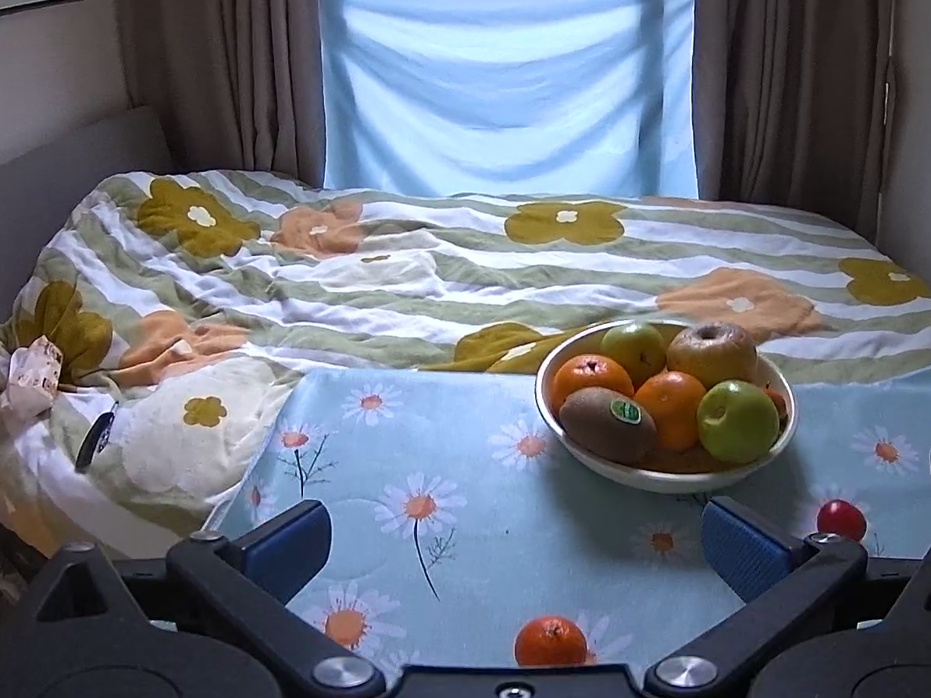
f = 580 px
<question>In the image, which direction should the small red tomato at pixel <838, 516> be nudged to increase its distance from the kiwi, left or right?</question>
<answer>Right</answer>
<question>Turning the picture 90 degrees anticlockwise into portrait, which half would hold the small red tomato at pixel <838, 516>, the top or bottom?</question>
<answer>Top</answer>
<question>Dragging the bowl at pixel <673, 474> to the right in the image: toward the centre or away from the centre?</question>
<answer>Away from the centre</answer>
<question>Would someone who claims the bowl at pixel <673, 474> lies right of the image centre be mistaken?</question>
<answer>No</answer>
